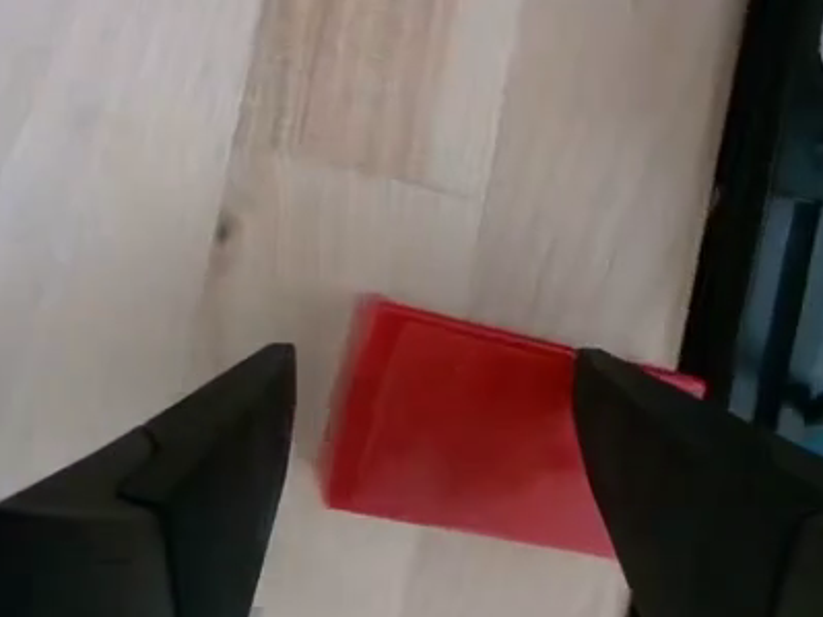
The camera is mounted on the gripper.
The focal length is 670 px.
Input: If someone accidentally deleted half the image and the black frame rail at (x=745, y=190) survived, which half went, right or left?
Output: Left.
Input: If the red block at (x=498, y=436) stays put and the black frame rail at (x=745, y=190) is nudged sideways toward it, is the black frame rail at (x=745, y=190) nudged right or left?
Output: Left.
Input: If you scatter-plot the objects' pixel coordinates on matplotlib's default y-up axes without inverting them, which of the red block at (x=498, y=436) or the black frame rail at (x=745, y=190) is plotted lower?
Output: The black frame rail.
